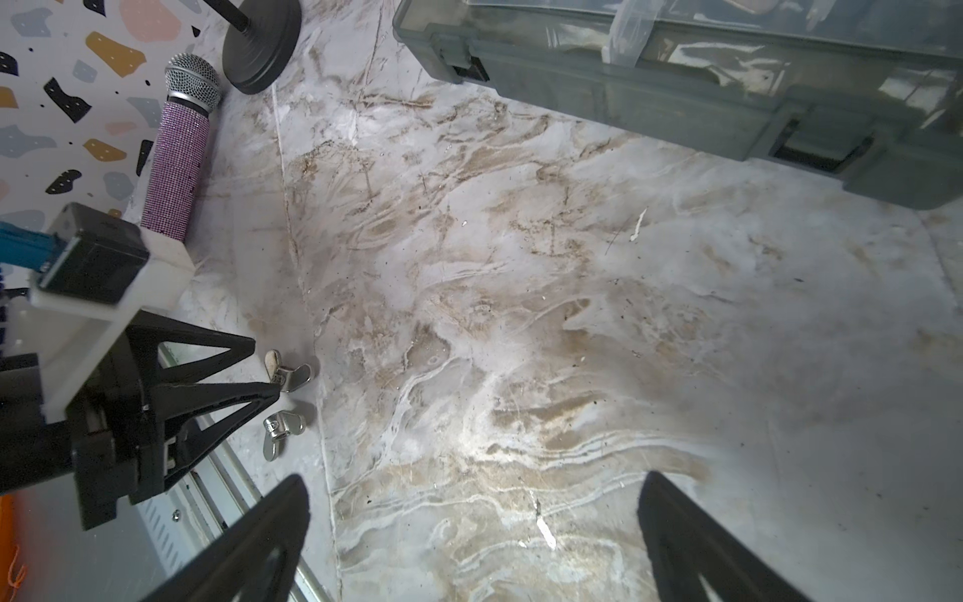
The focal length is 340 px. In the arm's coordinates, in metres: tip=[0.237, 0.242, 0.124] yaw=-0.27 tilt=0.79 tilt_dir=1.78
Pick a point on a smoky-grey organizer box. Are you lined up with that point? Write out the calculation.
Smoky-grey organizer box: pixel (807, 73)
Going straight down, the gripper lands at: (557, 436)
Offset right in the image ≈ 0.131 m
Offset up in the image ≈ 0.165 m
Image right, in the arm's axes = (cos(yaw), sin(yaw)) = (cos(-0.27), sin(-0.27)) = (0.964, -0.267)
Image up, in the arm's axes = (-sin(yaw), cos(yaw)) = (0.267, 0.964)
Move = offset right × image right + offset up × image up = 0.131 × (0.964, -0.267) + 0.165 × (0.267, 0.964) = (0.170, 0.124) m
Target = tip + move = (0.237, 0.242) + (0.170, 0.124) = (0.407, 0.366) m
Length of the move = √(0.170² + 0.124²) = 0.210 m
Lined up (within 0.02 m)? 0.210 ≥ 0.02, so no
